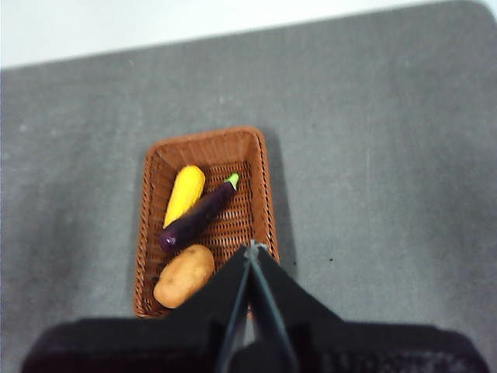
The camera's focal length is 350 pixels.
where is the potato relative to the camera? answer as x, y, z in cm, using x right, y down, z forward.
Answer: -8.5, 11.2, 45.5
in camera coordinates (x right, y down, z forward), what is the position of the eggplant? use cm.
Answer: -9.4, 6.0, 47.3
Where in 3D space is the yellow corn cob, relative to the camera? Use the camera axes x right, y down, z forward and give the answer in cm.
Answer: -9.8, -1.1, 53.6
